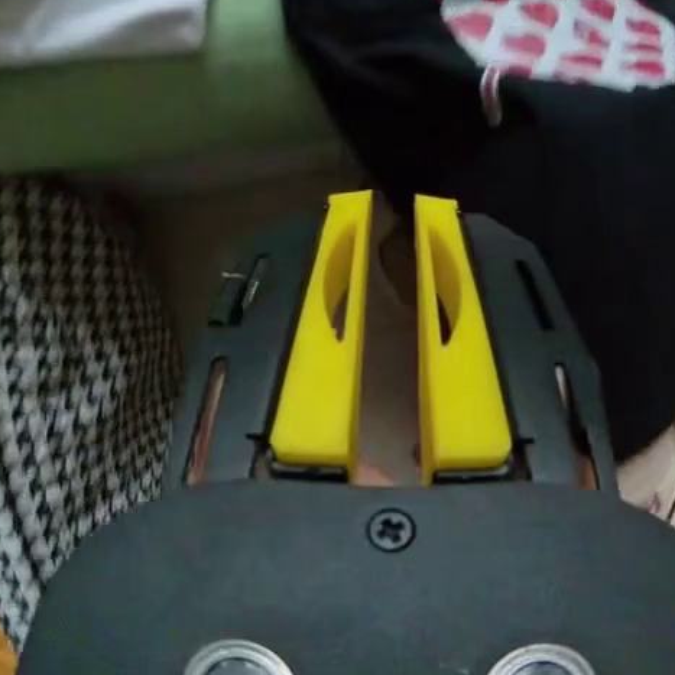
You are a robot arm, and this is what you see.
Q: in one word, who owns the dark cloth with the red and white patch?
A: unknown
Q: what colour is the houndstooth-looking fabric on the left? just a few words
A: black and white
Q: Does the camera see the point at (386,7) from a shorter distance than the point at (158,301)?
A: Yes.
Q: How far away does the point at (359,18) sit from the point where this was shot (millimeters)?
A: 261 mm.
Q: I'm trying to figure out if the point at (649,135) or the spot @ (133,112) is closer to the camera. Which?
A: The point at (649,135).
Q: Please tell me the depth of the point at (236,83) as seen from the camera. Give it in millimeters.
A: 287 mm.
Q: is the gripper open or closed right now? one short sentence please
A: the gripper is open, with a gap between its two fingers.
